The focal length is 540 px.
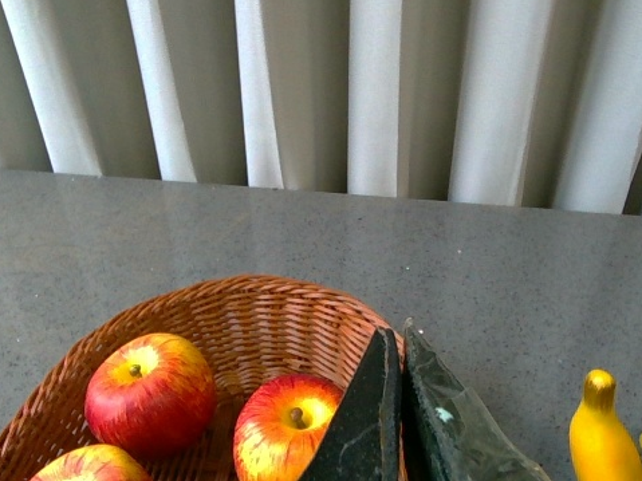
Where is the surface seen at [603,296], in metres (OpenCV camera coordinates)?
(0.274, 0.055, 0.504)

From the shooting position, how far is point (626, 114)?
22.45 inches

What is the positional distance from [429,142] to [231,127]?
25.2cm

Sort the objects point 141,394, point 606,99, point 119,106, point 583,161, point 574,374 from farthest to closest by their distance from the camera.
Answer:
1. point 119,106
2. point 583,161
3. point 606,99
4. point 574,374
5. point 141,394

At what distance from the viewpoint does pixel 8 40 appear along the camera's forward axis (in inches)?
26.36

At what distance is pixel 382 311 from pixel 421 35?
0.971ft

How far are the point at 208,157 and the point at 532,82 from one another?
1.313 ft

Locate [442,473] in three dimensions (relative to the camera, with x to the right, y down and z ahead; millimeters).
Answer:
(15, 29, 67)

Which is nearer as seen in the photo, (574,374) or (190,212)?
(574,374)

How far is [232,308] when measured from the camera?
1.335 feet

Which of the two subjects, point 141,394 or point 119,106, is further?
point 119,106

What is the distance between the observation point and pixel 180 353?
328 mm

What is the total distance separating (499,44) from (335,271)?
29.5 centimetres

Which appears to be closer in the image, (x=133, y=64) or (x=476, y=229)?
(x=476, y=229)

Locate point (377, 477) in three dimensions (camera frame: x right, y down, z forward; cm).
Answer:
(0.7, 2.8, 6.3)

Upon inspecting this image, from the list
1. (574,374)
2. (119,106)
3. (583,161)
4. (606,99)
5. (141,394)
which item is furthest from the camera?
(119,106)

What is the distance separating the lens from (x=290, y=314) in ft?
1.324

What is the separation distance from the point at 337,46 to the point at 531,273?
1.067 ft

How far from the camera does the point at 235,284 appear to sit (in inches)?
16.00

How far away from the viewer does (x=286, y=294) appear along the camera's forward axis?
39.9 centimetres

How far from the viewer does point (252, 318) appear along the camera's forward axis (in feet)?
1.342

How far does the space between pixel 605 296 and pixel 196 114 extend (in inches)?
19.50

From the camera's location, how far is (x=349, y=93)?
60.3cm
